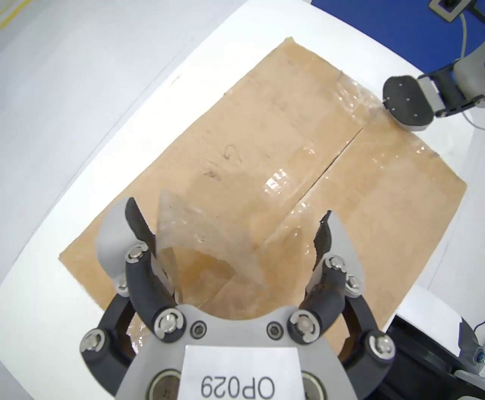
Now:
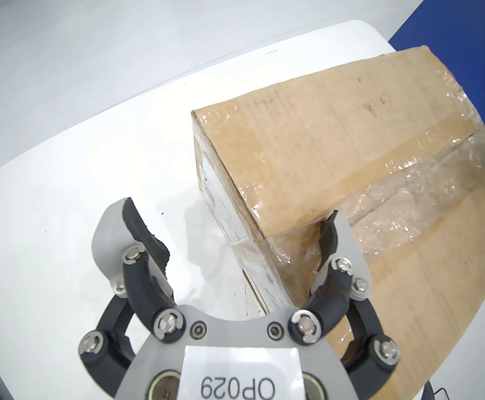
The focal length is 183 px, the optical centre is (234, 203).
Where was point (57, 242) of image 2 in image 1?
[60, 326]
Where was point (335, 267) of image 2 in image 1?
on the gripper
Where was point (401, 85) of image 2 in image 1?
[248, 123]
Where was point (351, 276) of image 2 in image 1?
on the gripper
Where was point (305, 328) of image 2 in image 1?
on the gripper
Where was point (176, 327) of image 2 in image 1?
on the gripper
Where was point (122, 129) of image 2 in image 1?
[70, 219]
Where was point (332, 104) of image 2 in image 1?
[169, 192]
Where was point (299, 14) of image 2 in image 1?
out of view
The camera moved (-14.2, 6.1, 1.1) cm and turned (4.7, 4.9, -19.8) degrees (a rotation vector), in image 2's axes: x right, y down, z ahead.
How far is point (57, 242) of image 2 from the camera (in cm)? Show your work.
Same point in image 1: (60, 326)
Lens distortion: too large to triangulate
Depth ≈ 22.7 cm
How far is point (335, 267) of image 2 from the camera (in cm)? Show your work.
Same point in image 1: it moves with the camera, so can't triangulate
Depth ≈ 8.1 cm
